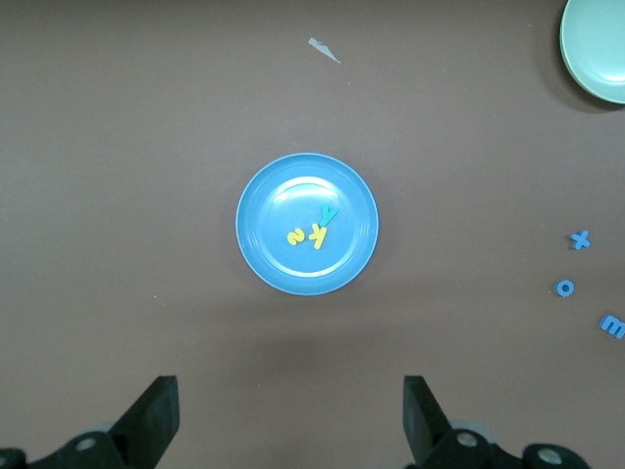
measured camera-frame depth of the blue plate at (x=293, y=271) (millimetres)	549
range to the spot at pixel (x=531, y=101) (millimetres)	543
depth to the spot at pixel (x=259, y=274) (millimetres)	535
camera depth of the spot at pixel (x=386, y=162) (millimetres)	549
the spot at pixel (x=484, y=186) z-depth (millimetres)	551
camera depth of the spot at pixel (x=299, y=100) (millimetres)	544
